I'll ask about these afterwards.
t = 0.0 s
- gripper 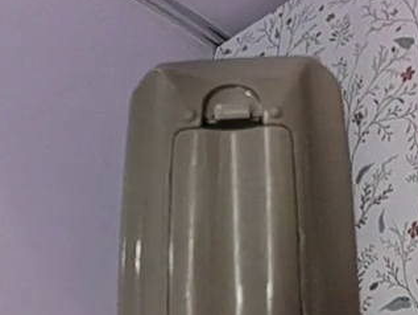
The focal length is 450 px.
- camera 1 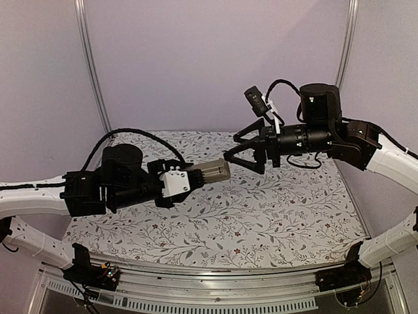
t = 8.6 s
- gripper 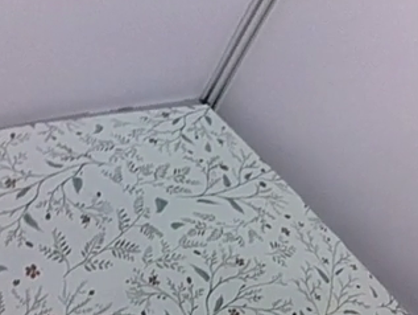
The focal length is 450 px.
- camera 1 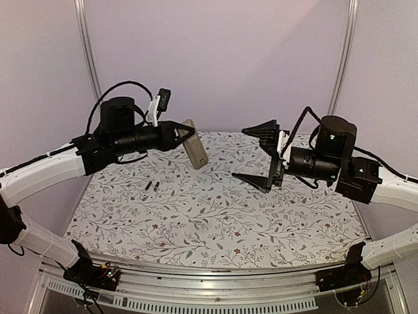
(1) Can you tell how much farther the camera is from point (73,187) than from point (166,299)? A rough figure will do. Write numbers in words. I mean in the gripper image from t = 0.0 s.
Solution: sixty-two centimetres
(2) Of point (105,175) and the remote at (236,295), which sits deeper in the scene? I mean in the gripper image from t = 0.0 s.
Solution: point (105,175)
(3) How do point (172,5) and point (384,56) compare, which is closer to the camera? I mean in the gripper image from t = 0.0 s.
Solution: point (384,56)
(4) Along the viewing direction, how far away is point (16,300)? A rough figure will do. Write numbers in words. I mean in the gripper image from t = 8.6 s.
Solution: forty-one centimetres
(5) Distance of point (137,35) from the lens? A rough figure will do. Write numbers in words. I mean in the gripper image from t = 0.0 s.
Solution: eighty-five centimetres
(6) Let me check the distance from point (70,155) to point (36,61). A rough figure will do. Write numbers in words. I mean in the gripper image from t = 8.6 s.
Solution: fourteen centimetres
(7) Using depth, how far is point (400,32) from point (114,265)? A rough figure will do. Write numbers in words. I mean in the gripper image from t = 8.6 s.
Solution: fifty-seven centimetres
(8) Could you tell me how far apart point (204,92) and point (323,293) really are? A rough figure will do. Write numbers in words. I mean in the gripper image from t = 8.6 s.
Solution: forty-nine centimetres
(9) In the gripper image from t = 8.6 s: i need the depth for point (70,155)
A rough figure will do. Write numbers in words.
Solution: sixty-one centimetres
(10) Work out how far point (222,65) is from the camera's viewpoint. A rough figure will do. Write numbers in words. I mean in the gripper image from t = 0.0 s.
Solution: ten centimetres
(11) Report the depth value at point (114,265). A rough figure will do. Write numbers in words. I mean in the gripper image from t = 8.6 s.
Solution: fifty centimetres
